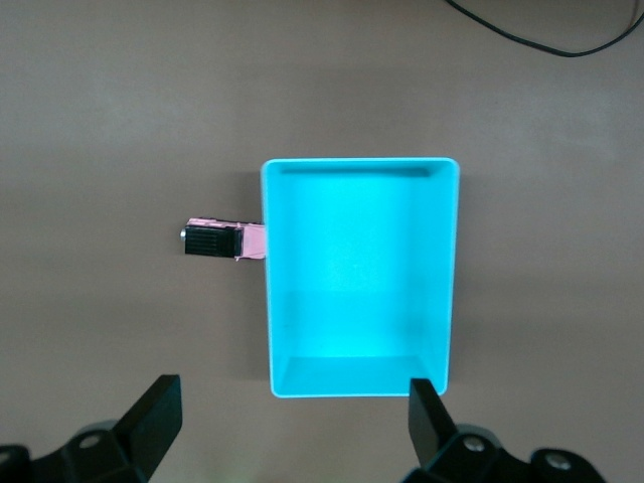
Question: Please tell me how far I should go up or down in the gripper's own frame to center on the turquoise bin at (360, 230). Answer in mm.
Answer: up 28

Question: If you want to line up with the turquoise bin, is it a left or a right move?
Answer: right

Question: How far past the fingertips, in the pointing direction, is the turquoise bin in mm? Number only.
Answer: 437

